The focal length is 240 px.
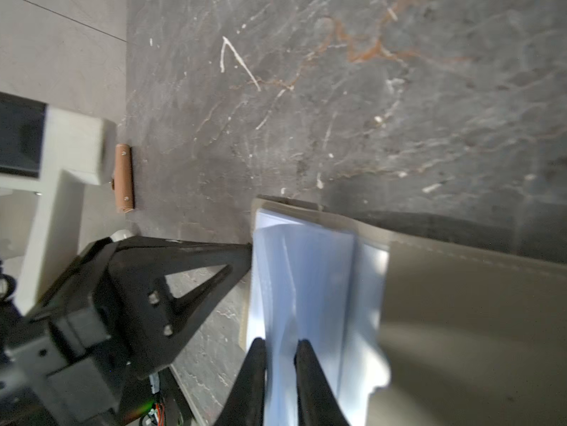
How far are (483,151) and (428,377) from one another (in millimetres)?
79

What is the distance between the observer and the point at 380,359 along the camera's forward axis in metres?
0.101

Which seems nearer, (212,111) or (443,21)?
(443,21)

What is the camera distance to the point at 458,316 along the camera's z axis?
0.084 metres

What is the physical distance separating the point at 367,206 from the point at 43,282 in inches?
5.94

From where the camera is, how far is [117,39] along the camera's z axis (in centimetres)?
47.1

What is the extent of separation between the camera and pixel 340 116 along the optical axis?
118mm

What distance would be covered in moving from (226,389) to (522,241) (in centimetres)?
22.7

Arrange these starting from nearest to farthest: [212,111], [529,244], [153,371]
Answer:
[529,244] → [153,371] → [212,111]

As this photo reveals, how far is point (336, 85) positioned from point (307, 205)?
0.059 metres

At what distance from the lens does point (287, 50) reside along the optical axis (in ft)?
0.467

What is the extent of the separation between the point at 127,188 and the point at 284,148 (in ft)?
1.218

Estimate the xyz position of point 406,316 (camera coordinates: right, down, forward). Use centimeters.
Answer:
(4.9, 3.9, 9.5)

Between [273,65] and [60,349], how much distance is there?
170 millimetres

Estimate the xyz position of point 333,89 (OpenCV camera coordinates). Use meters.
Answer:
(0.025, -0.058, 0.120)

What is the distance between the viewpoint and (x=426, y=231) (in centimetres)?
9.3

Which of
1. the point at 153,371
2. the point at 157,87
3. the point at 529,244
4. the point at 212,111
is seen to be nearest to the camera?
the point at 529,244

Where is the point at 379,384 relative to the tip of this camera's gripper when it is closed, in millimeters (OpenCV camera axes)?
(40, 17, 6)

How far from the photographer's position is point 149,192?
0.348 m

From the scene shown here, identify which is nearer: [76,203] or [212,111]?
[76,203]

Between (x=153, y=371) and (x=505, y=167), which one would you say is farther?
(x=153, y=371)

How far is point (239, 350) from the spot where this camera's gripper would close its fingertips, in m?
0.114

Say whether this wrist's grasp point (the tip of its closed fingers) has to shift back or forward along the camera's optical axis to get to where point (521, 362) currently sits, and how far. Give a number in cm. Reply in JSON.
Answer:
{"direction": "back", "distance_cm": 2.1}

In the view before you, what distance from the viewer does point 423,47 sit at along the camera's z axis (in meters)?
0.091

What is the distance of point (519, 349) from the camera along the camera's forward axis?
74mm

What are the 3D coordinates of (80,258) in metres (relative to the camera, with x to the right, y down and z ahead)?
(-0.113, 0.024, 0.133)

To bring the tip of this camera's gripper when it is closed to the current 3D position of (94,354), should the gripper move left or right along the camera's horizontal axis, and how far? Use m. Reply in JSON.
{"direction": "left", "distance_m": 0.079}
